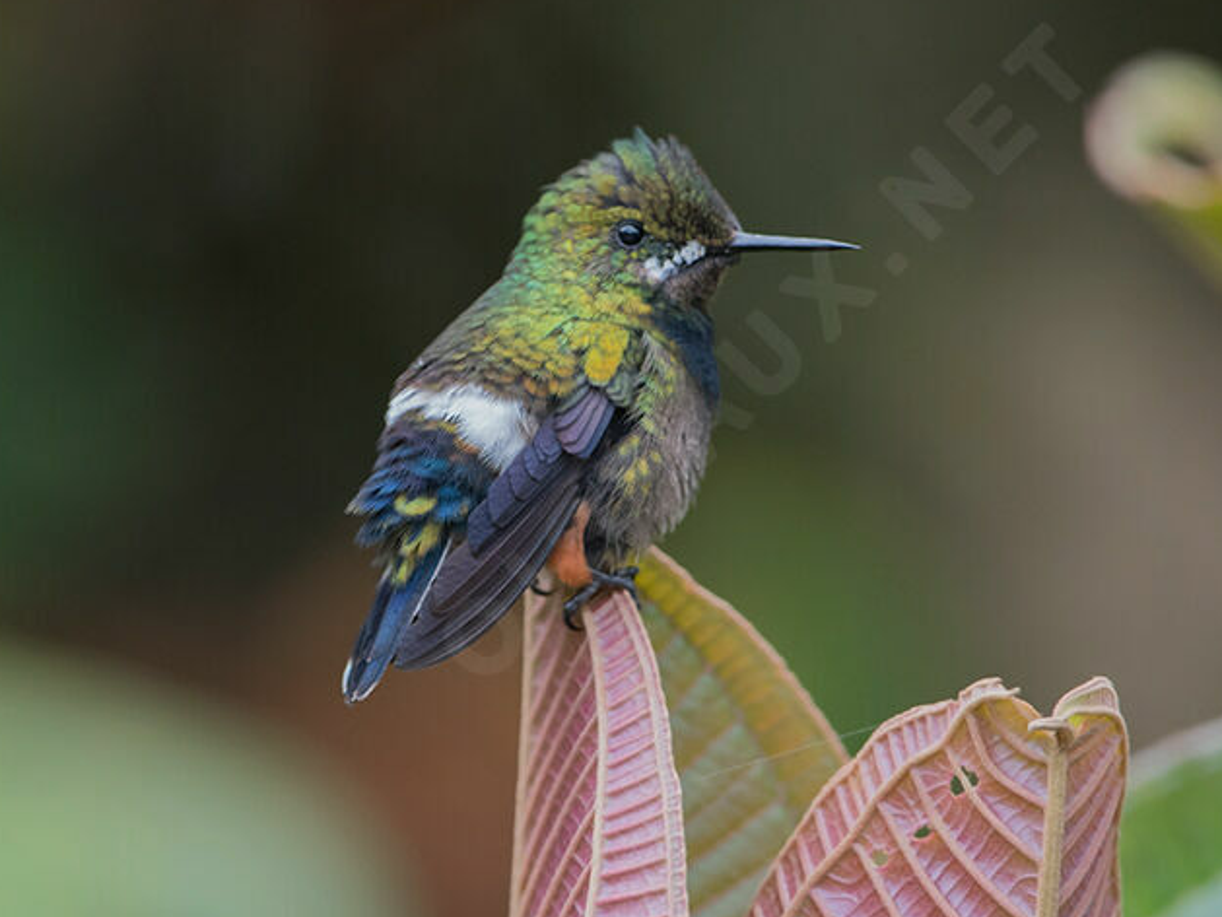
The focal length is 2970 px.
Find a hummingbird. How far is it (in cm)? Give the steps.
Location: (552, 410)
Edge pixels: (358, 700), (700, 168)
Size in the image = √((700 - 358)² + (700 - 168)²) = 632 px
Actual size ≈ 6.3 cm
Distance from the camera = focal length × actual size / size in the image = 2970 × 6.3 / 632 = 29.6 cm
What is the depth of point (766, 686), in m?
0.292
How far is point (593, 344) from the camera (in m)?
0.298
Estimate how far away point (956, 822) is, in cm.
27.2
